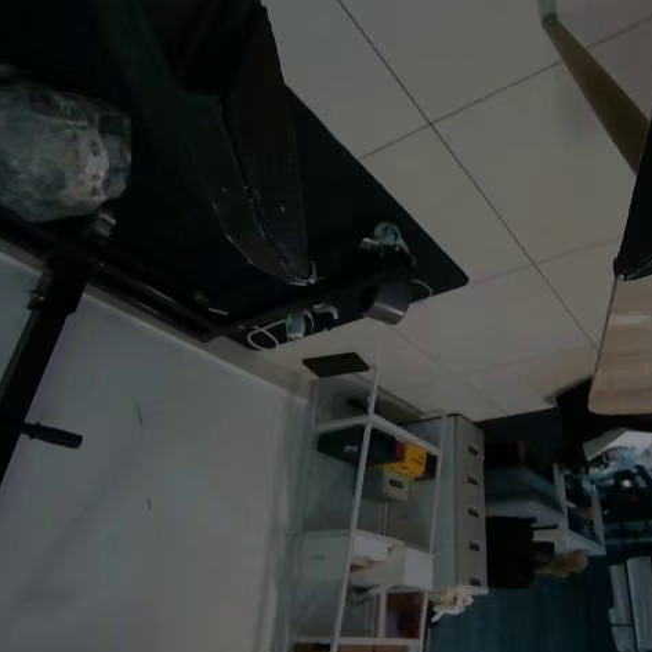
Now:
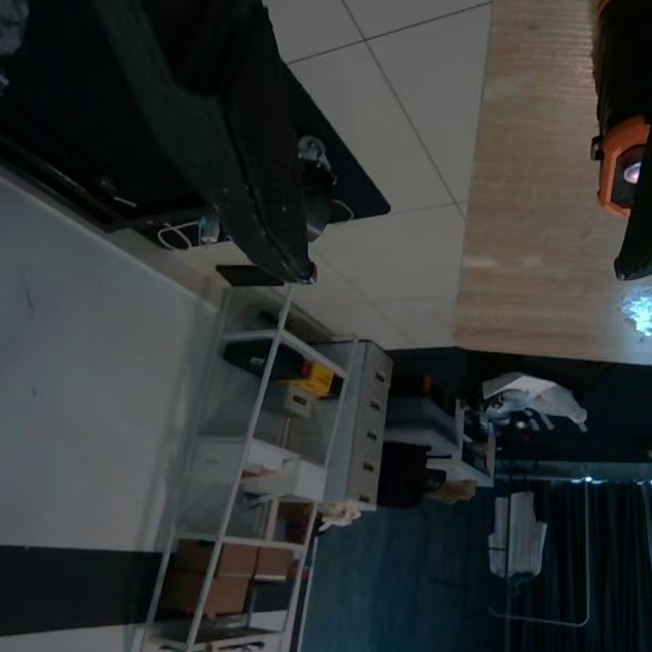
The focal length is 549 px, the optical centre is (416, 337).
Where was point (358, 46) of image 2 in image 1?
[425, 131]
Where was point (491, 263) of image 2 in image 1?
[642, 318]
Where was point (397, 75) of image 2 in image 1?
[465, 151]
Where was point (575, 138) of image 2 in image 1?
out of view
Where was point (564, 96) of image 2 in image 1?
out of view
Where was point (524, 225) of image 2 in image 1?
out of view
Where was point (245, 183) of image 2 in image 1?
on the gripper
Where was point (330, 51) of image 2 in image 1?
[399, 141]
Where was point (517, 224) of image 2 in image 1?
out of view
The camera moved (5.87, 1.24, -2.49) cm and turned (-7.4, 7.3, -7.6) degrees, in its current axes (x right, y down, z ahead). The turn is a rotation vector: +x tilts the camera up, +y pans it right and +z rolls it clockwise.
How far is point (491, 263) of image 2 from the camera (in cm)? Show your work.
Match in image 1: (642, 318)
Lens distortion: small
Corrected for the turn = (642, 318) rotated by (7.4, -7.3, 7.6) degrees = (571, 273)
Parallax in x = 571 - 491 = 80 px
Pixels from centre = 571 - 416 = 155 px
Depth = (focal length * move right - pixels from centre * move ahead) / parallax = (549 * 5.87 - 155 * (-2.49)) / 80 = (3222.63 - (-385.95)) / 80 = 3608.58 / 80 = 45.1 cm
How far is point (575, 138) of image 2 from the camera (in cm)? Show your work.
Match in image 1: out of view, so can't triangulate
Depth by eye ~ 30.2 cm
